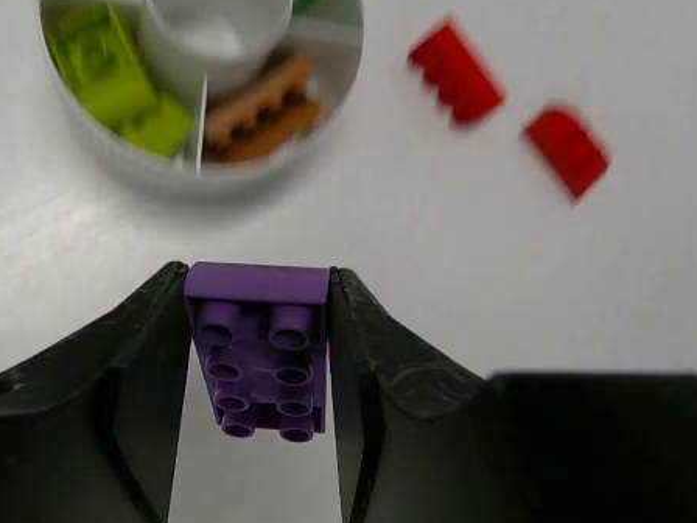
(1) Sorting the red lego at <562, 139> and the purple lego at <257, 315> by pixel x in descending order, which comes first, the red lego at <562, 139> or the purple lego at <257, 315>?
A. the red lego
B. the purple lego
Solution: A
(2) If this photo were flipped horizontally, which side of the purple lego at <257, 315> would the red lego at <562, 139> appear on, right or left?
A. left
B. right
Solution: A
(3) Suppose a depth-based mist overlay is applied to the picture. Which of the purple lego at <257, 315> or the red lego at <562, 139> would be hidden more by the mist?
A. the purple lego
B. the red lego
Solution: B
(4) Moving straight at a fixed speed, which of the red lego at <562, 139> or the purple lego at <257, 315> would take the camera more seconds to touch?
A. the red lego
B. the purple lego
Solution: A
